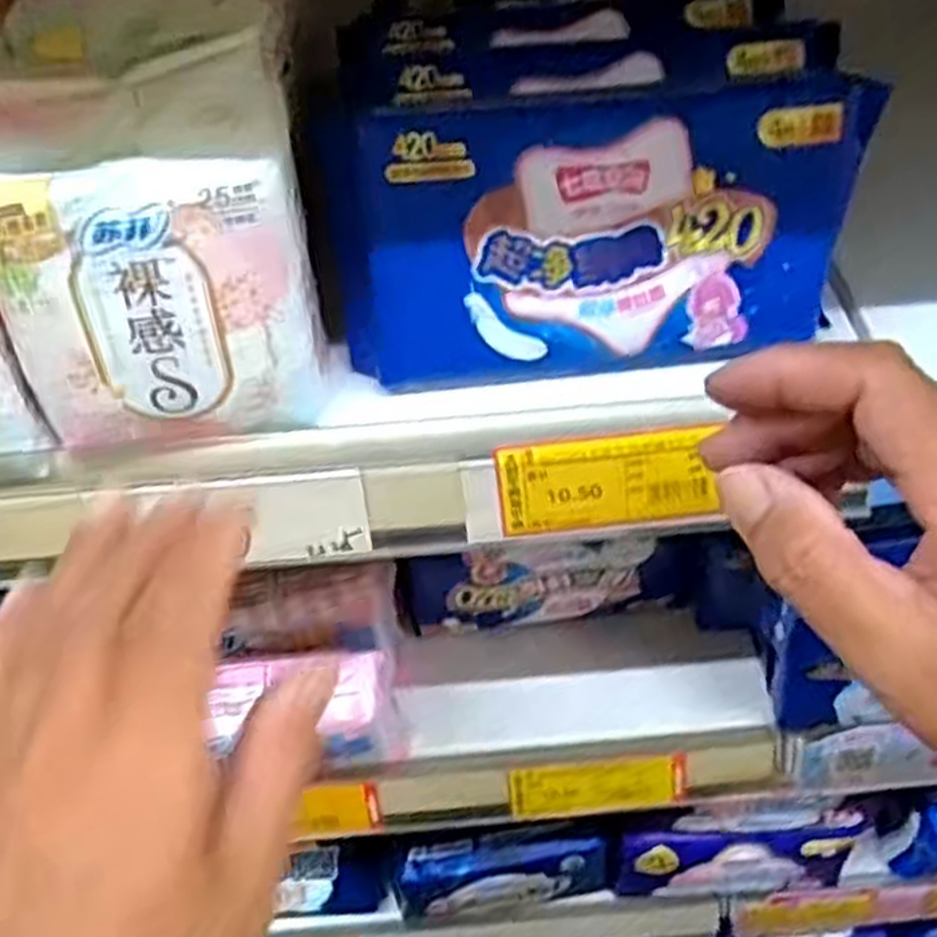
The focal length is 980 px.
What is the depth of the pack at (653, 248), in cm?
35.5
